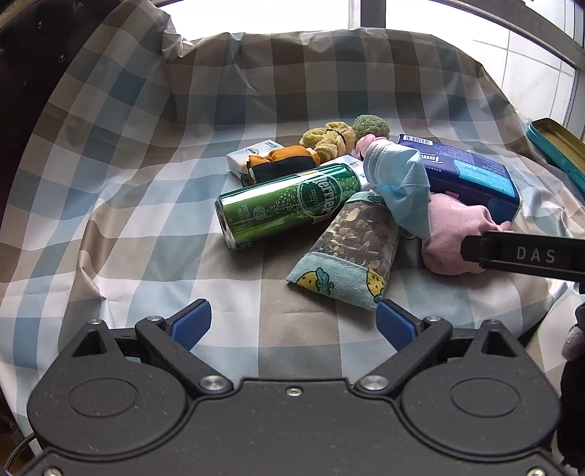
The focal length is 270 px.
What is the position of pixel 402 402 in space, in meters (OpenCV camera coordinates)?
(0.024, 0.037, 0.051)

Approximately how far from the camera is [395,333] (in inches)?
4.47

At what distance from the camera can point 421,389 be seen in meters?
0.053

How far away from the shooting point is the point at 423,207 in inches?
8.14

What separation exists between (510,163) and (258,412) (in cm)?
57.9

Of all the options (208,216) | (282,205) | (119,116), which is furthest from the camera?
(119,116)

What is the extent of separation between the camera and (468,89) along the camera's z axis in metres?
0.476

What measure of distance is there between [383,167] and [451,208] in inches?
3.33

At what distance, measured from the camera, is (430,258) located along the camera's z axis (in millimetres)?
230

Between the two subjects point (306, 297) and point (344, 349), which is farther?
point (306, 297)

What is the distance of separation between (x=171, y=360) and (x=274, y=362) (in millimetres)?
137

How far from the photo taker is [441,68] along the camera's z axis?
460mm

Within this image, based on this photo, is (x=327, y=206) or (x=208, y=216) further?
(x=208, y=216)

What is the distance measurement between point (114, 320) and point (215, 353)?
106 mm

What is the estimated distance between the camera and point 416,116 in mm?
496

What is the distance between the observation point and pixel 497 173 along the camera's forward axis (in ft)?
0.833

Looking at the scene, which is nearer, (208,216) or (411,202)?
(411,202)

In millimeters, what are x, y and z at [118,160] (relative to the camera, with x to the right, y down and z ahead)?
(-332, -147, 417)

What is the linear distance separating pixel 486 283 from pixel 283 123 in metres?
0.451

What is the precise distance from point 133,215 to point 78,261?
0.119 metres

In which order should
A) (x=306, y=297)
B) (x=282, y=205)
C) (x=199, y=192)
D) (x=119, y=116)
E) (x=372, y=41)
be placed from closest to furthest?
(x=306, y=297), (x=282, y=205), (x=199, y=192), (x=119, y=116), (x=372, y=41)

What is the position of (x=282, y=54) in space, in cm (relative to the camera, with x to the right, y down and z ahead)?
(-2.7, -36.8, 45.3)

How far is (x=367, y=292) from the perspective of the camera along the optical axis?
198mm
